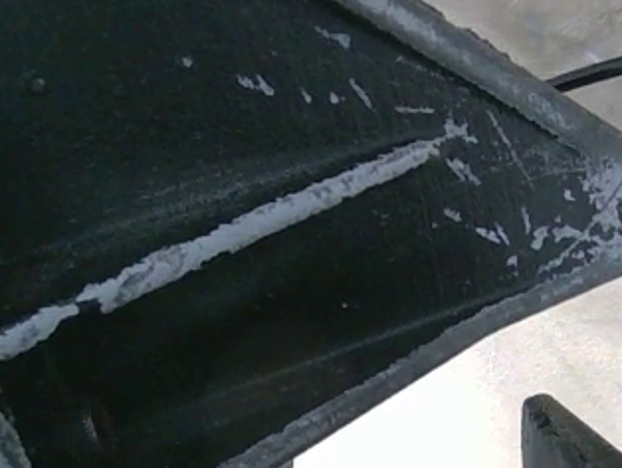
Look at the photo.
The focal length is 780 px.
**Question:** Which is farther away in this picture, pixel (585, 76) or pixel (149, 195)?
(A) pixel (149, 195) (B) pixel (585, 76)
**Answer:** B

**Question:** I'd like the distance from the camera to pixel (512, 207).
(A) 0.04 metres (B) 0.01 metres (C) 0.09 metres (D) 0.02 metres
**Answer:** C

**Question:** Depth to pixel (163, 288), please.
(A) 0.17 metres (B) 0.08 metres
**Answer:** B

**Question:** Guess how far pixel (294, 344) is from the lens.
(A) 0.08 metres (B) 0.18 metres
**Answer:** A

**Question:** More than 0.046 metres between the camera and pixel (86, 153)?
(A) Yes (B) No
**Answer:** A

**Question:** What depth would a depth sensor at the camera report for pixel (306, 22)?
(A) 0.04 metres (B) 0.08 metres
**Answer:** B

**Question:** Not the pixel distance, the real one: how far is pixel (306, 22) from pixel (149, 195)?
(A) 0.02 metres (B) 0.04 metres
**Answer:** A

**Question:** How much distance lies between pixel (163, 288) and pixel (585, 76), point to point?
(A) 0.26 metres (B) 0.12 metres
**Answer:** B

